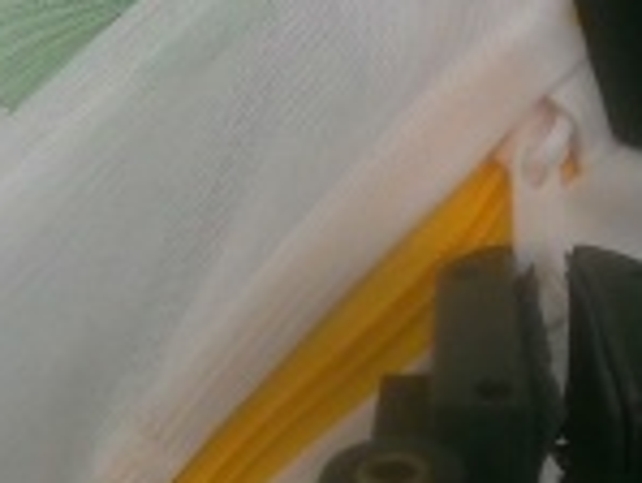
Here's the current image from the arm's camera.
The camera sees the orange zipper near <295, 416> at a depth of 5.0 inches.
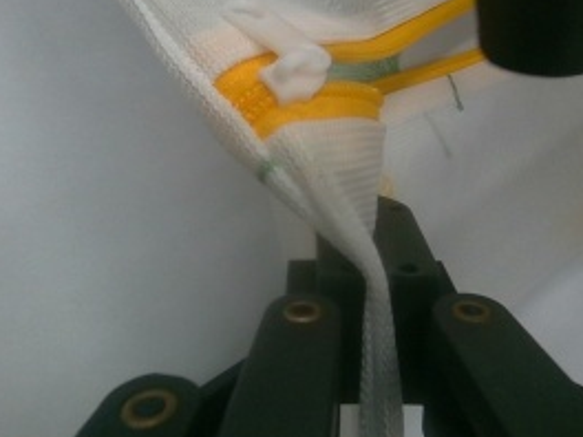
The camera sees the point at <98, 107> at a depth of 4.6 inches.
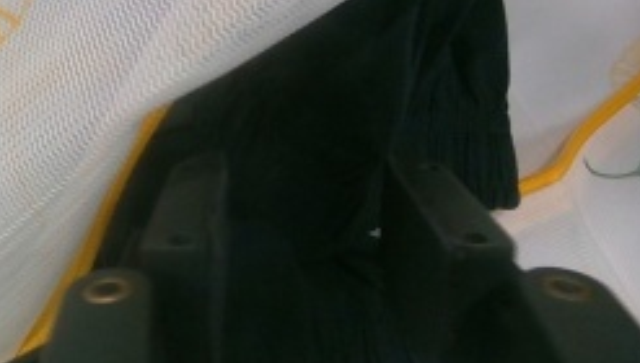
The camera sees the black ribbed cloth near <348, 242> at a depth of 5.1 inches.
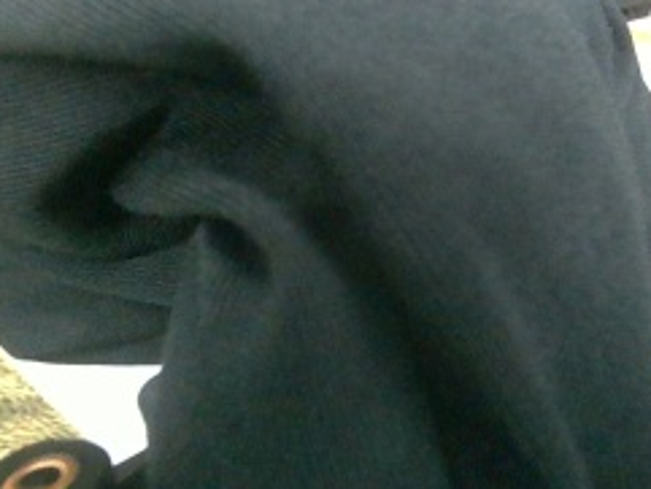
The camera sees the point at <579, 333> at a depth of 2.3 inches.
